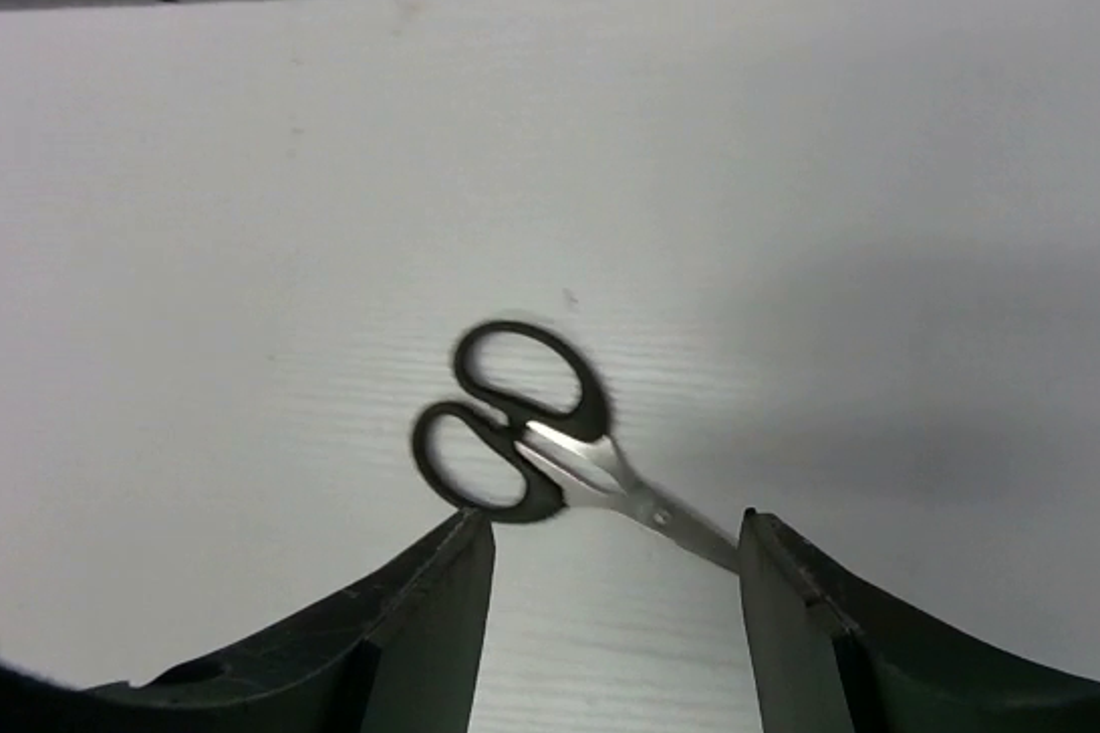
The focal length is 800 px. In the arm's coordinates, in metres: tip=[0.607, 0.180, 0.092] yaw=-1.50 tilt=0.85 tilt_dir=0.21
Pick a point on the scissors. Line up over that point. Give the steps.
Scissors: pixel (534, 435)
Spot straight below the gripper: (660, 479)
Gap right in the image ≈ -0.037 m
Gap up in the image ≈ 0.013 m
Image right, in the arm's axes = (cos(yaw), sin(yaw)) = (cos(-1.50), sin(-1.50)) = (0.071, -0.997)
Image up, in the arm's axes = (-sin(yaw), cos(yaw)) = (0.997, 0.071)
Move = gap right × image right + gap up × image up = -0.037 × (0.071, -0.997) + 0.013 × (0.997, 0.071) = (0.010, 0.038) m
Target = tip + move = (0.607, 0.180) + (0.010, 0.038) = (0.617, 0.218) m
Distance to move = √(0.010² + 0.038²) = 0.039 m
Lined up before moving (within 0.02 m)? 0.039 ≥ 0.02, so no
